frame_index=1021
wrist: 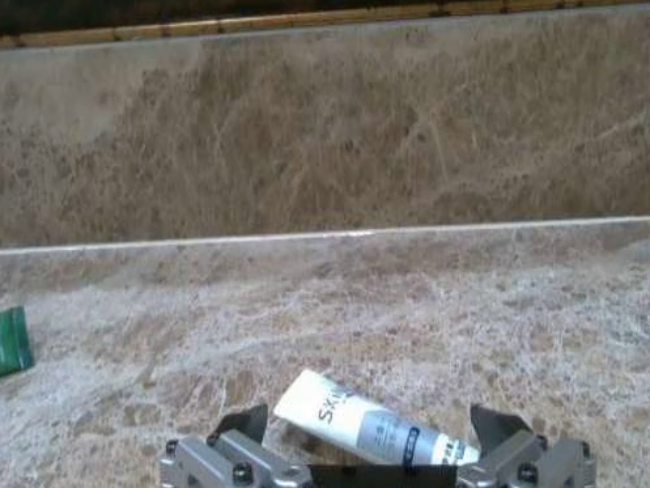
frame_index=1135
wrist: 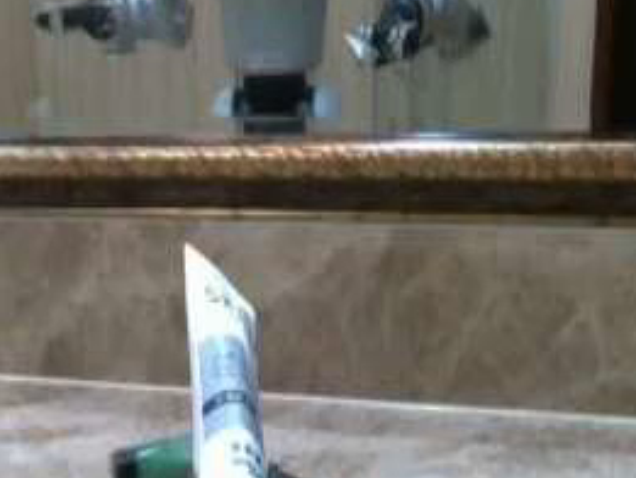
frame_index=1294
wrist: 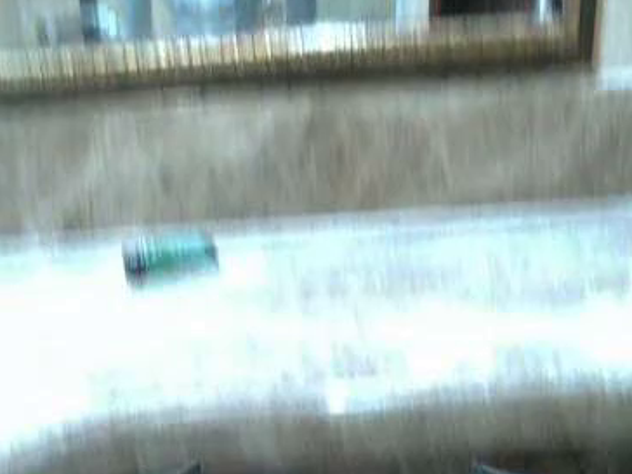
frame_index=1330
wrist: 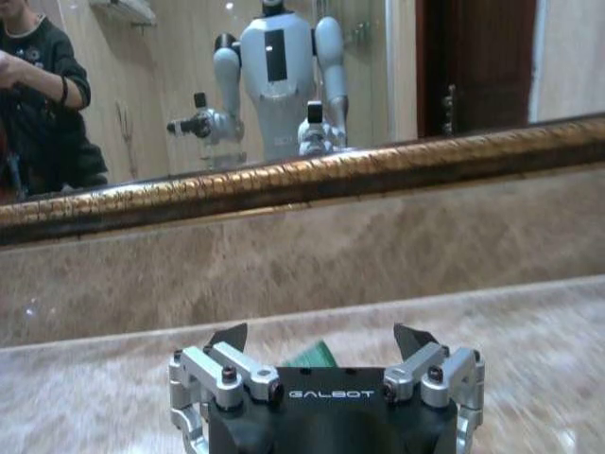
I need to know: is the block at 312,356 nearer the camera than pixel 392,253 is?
yes

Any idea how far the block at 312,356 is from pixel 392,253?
~172 millimeters

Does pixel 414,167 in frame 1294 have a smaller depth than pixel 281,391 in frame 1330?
no

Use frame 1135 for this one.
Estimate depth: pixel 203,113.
~2697 millimeters

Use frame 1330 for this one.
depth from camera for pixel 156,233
~455 millimeters

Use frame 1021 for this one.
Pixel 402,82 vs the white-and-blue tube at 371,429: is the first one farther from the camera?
yes

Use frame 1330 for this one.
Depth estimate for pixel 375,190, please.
~434 millimeters

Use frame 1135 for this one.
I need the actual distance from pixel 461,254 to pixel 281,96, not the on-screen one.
~875 millimeters

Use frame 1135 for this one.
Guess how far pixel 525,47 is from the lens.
~2843 millimeters

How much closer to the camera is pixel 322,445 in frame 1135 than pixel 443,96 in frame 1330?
805 millimeters

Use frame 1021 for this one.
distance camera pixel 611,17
~283 millimeters

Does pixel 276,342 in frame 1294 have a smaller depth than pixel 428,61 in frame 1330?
yes

